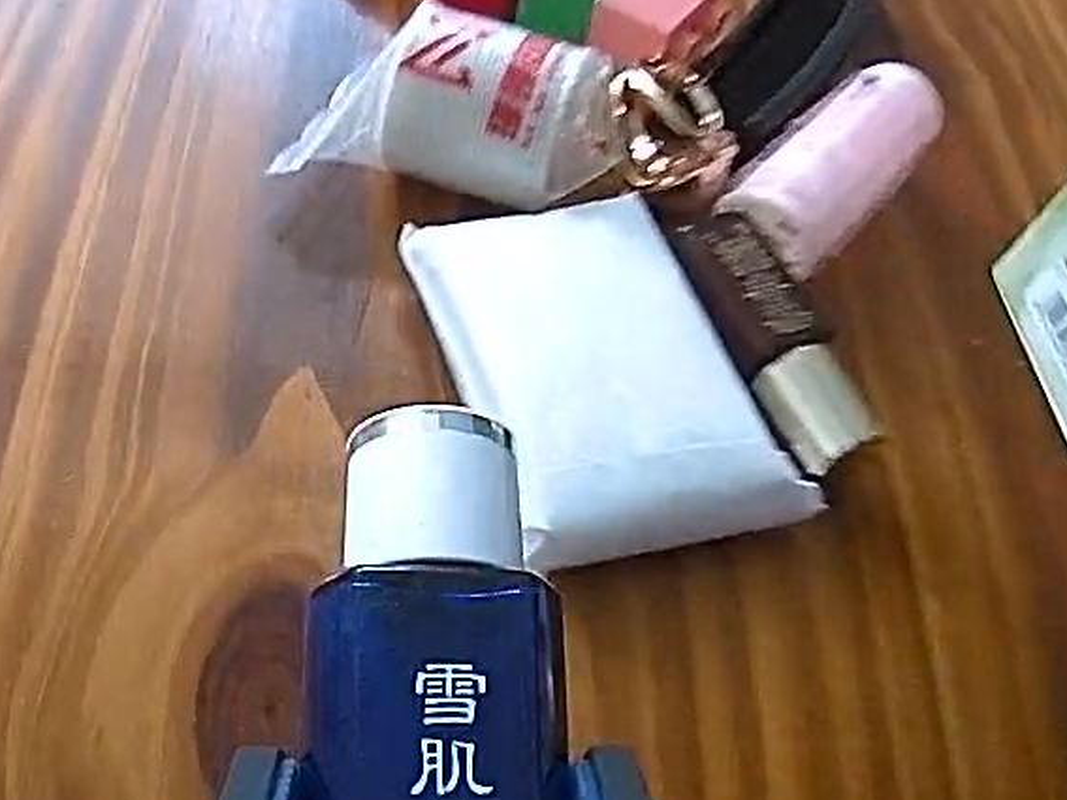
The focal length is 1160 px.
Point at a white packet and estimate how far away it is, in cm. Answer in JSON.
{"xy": [488, 110], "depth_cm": 22.2}
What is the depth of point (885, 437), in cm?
22.9
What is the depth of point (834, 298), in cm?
24.7
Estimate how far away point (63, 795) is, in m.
0.180
